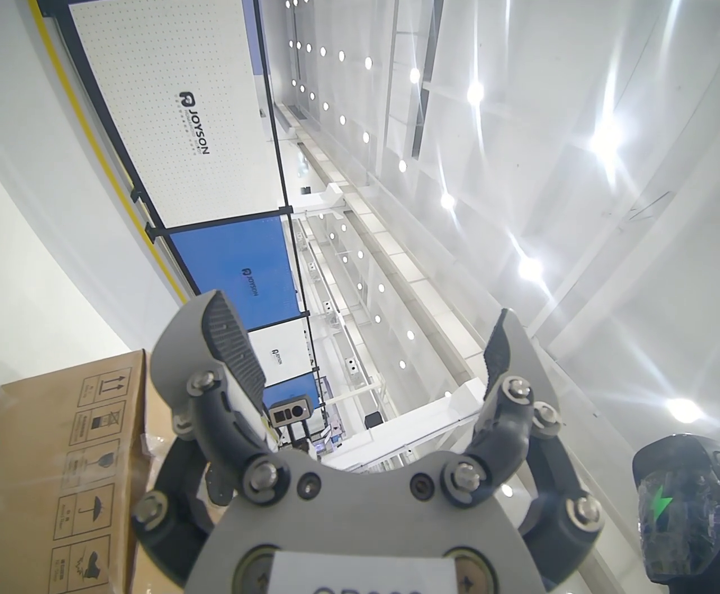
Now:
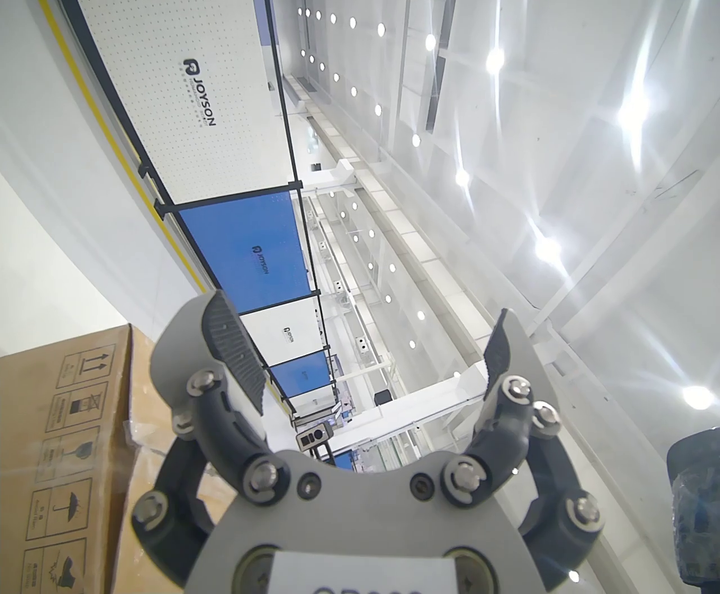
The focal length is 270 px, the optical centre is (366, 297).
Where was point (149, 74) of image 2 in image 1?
[146, 105]
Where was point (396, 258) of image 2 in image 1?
[385, 278]
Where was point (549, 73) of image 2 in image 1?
[526, 105]
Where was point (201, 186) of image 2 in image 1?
[193, 210]
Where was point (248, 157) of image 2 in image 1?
[241, 184]
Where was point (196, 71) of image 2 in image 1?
[191, 103]
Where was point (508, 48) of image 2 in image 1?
[487, 81]
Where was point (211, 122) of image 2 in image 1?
[205, 151]
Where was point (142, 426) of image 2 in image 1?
[156, 439]
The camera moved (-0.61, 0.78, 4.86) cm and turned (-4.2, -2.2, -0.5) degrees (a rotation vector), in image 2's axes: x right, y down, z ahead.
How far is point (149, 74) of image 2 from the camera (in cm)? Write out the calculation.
Match in image 1: (146, 105)
Lens distortion: too large to triangulate
Depth ≈ 151.0 cm
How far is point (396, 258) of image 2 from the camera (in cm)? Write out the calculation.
Match in image 1: (385, 278)
Lens distortion: small
With the camera's turn undone = (385, 278) rotated by (4.2, 2.2, 0.5) degrees = (396, 258)
Disparity in x = 396 - 396 = 0 px, too small to triangulate
Depth ≈ 948.3 cm
